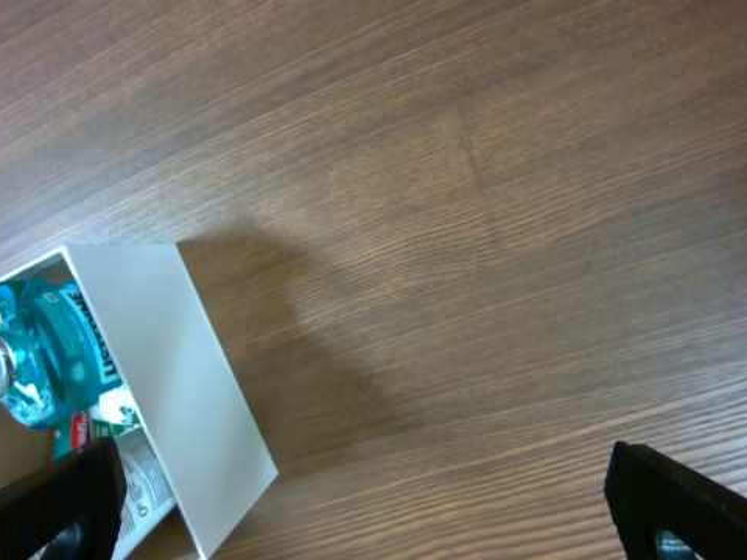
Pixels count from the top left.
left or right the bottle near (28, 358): Left
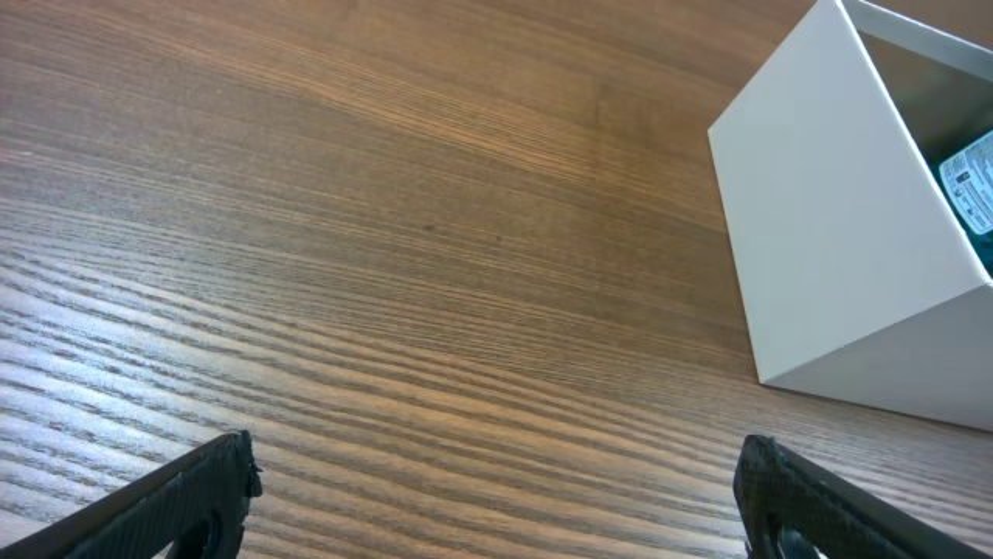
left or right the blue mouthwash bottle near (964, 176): Right
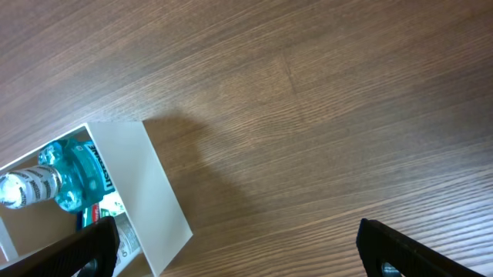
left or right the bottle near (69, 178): Left
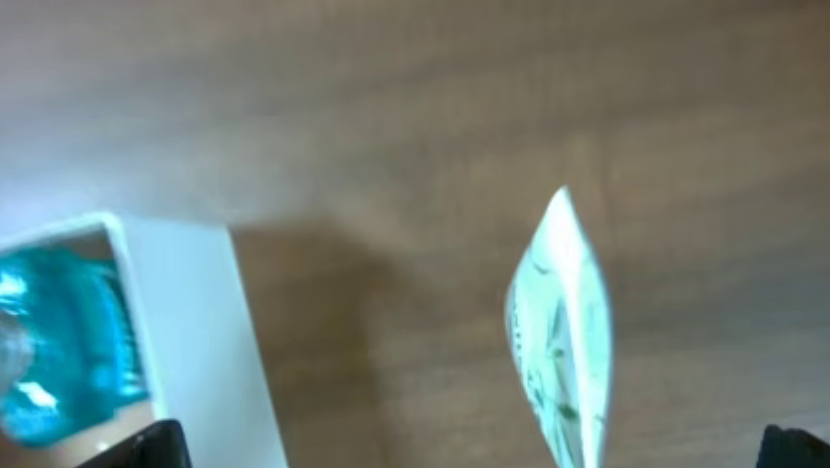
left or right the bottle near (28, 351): Left
